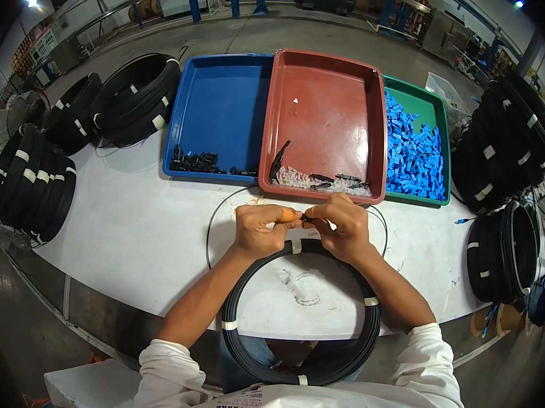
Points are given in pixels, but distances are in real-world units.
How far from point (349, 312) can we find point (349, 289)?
0.047 metres

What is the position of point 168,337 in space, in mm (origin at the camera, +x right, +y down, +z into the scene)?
(-179, 230, 274)

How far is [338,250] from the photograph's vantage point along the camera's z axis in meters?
0.293

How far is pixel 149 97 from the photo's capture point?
0.383 metres

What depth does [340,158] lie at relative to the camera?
0.446 m

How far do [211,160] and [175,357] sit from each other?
1.302 feet

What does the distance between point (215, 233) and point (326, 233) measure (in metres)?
0.219

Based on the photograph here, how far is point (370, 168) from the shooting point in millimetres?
438

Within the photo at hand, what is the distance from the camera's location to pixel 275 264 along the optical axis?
384mm

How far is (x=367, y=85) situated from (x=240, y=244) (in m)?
0.487

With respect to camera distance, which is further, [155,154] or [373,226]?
[155,154]

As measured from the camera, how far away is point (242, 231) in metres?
0.297

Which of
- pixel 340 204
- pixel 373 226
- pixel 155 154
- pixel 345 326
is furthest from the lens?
pixel 155 154

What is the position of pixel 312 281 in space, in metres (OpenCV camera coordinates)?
(0.077, 0.147, 0.373)

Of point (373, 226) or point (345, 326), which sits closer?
point (345, 326)

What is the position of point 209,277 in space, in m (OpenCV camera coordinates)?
(-0.102, 0.119, 0.313)

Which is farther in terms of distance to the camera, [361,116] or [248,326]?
[361,116]

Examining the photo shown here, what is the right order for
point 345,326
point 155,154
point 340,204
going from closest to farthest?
1. point 340,204
2. point 345,326
3. point 155,154

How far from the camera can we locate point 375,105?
16.47 inches

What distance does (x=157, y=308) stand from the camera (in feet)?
1.111

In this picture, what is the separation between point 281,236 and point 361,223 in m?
0.117

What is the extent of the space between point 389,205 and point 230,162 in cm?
37.6

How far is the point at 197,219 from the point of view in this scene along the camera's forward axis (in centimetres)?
41.3
